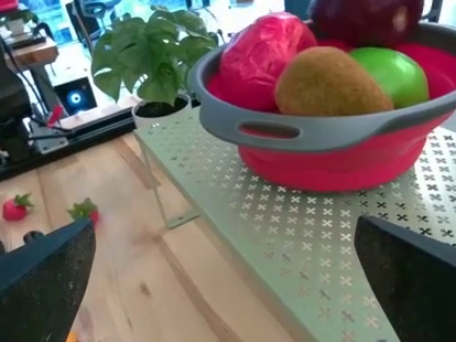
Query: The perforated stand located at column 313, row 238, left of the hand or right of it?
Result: right
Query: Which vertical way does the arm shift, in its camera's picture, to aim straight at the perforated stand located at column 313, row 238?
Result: down
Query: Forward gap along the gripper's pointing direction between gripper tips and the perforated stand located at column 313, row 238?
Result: 0.101m
